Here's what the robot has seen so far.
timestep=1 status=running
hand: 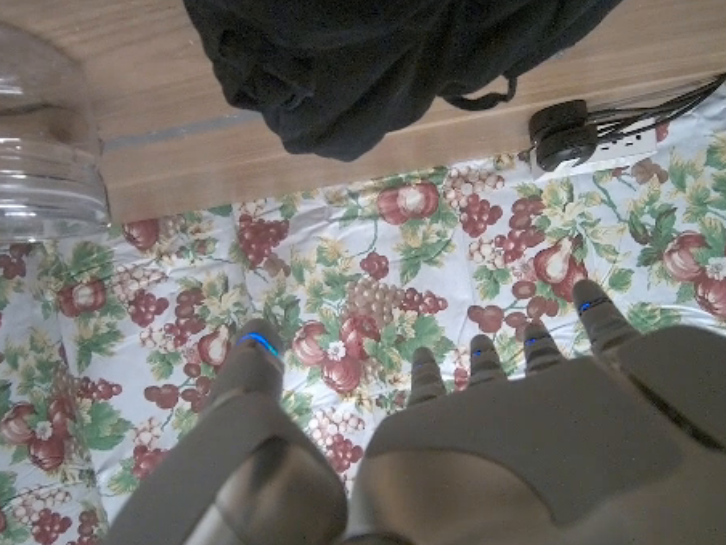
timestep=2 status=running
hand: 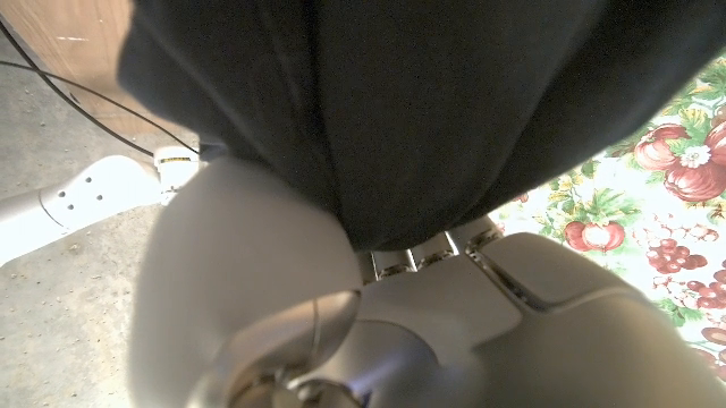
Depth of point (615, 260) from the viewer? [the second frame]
approx. 483 millimeters
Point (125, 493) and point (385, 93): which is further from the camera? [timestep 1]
point (125, 493)
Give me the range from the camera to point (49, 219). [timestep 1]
approx. 210 millimeters
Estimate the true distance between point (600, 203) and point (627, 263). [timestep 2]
approx. 111 millimeters
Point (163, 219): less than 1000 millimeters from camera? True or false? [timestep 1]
true
